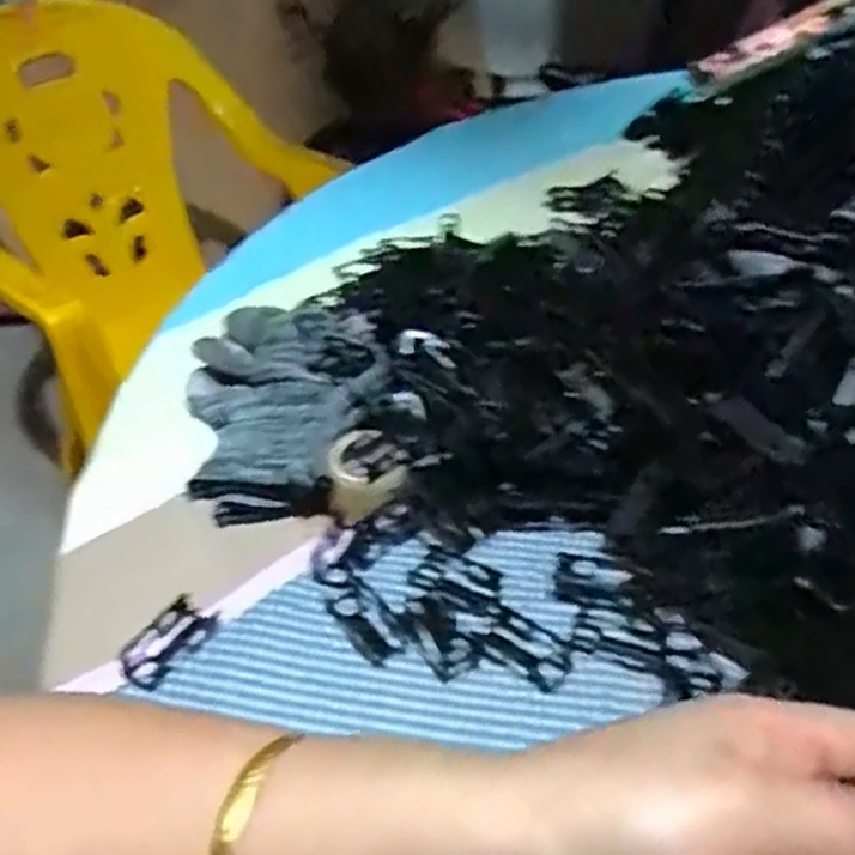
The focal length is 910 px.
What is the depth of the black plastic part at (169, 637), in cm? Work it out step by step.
Endpoints: (122, 684), (200, 609)
Actual size ≈ 4.3 cm
Apparent size = sqrt((200 - 122)^2 + (684 - 609)^2) = 108 px
Depth = focal length * actual size / apparent size = 910 * 4.3 / 108 = 36.2 cm
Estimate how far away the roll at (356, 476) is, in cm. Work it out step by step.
Endpoints: (354, 429), (354, 524)
Actual size ≈ 4.3 cm
Apparent size = 524 - 429 = 95 px
Depth = focal length * actual size / apparent size = 910 * 4.3 / 95 = 41.2 cm
